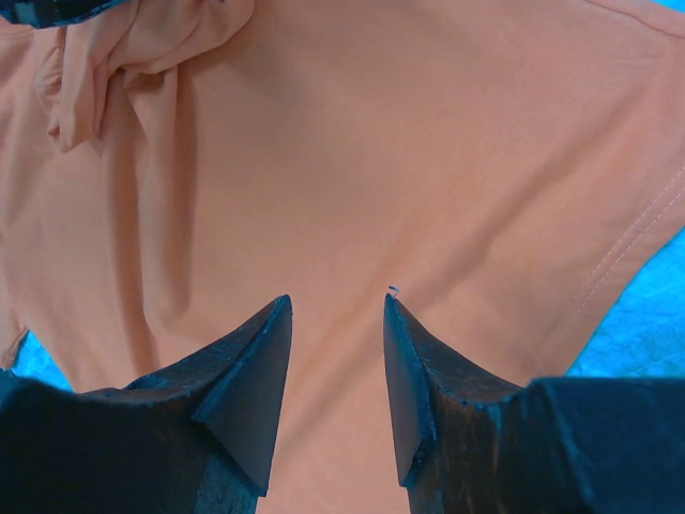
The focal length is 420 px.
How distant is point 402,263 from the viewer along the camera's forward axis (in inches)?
9.72

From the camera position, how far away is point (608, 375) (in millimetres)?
219

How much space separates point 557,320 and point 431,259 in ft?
0.242

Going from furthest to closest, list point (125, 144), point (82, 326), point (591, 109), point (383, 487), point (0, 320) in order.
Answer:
point (0, 320) → point (82, 326) → point (125, 144) → point (383, 487) → point (591, 109)

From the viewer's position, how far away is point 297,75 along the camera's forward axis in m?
0.255

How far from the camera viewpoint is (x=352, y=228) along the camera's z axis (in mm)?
253

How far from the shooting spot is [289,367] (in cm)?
27.7

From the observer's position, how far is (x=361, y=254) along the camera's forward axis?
253 mm

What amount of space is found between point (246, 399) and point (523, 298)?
0.181m

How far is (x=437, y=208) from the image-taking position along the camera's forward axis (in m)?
0.237

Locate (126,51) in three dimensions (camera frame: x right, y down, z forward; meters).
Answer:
(-0.143, -0.129, 0.265)

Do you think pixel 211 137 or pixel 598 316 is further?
pixel 211 137

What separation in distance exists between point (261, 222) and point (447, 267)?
0.396 ft

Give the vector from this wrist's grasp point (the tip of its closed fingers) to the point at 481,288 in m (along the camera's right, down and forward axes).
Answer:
(0.078, 0.000, 0.085)

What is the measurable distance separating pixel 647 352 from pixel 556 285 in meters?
0.055

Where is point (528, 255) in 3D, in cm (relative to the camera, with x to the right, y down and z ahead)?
(9.5, 0.0, 22.5)

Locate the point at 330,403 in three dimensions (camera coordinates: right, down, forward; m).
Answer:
(-0.013, 0.095, 0.270)

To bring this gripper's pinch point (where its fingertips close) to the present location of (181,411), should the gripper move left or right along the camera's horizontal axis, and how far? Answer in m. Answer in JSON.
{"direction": "left", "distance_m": 0.018}

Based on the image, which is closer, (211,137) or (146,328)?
(211,137)

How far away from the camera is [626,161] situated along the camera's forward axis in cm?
20.6

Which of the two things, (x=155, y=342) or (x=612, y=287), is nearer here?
(x=612, y=287)

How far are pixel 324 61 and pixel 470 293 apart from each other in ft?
0.526

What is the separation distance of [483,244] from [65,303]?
1.057 ft

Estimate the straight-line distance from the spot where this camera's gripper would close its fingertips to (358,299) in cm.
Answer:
10.9

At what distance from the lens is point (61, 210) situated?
1.077ft

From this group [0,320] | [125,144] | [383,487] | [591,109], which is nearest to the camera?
[591,109]

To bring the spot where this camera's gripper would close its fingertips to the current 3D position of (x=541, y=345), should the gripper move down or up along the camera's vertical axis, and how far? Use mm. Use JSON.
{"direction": "down", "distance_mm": 31}
